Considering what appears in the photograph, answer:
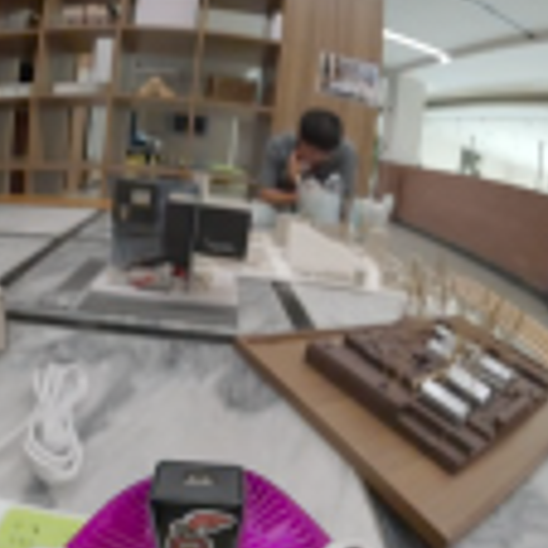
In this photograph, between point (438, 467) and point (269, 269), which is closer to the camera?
point (438, 467)

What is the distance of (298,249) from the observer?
123.6cm

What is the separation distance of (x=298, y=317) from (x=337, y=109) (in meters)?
2.368

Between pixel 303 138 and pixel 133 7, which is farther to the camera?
pixel 133 7

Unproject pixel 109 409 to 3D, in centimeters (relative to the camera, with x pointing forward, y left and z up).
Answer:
(43.0, 18.0, -15.1)

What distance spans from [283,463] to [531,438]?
0.394 meters

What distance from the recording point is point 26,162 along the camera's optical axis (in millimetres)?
2648

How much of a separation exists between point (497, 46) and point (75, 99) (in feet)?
20.295

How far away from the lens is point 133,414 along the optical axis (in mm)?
434

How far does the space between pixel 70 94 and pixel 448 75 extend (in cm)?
665.4

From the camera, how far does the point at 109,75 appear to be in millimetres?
2473

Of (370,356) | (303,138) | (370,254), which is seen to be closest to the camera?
(370,356)

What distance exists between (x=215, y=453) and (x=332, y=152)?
180.9 cm

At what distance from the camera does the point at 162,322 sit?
0.670 metres

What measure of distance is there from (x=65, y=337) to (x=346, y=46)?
113.56 inches

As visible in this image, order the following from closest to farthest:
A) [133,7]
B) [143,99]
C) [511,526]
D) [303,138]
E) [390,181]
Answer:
[511,526], [303,138], [143,99], [133,7], [390,181]

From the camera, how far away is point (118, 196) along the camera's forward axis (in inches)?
33.69

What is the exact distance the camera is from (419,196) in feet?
23.540

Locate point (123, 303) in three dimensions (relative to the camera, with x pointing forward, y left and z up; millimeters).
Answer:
(720, 265, -50)

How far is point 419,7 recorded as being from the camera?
4987 mm

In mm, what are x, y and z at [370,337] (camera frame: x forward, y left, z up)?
(671, -160, -98)

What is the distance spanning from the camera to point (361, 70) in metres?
2.763

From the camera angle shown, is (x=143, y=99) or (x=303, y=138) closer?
(x=303, y=138)
